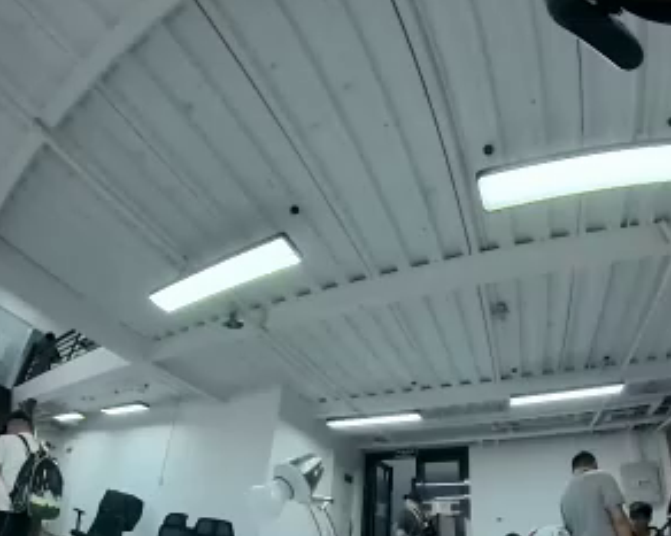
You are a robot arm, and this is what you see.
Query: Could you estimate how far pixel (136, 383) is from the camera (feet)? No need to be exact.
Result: 14
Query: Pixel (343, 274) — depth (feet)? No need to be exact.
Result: 9
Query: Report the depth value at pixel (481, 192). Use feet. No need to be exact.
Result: 5
